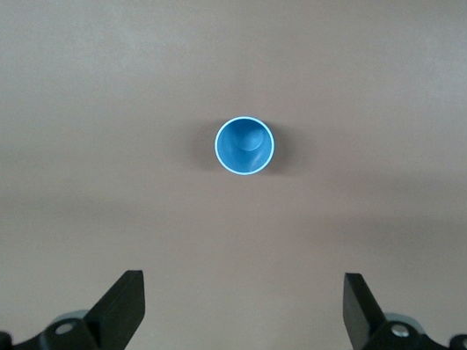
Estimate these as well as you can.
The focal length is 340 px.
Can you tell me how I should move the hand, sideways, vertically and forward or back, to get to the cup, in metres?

left 0.025 metres, up 0.034 metres, forward 0.396 metres

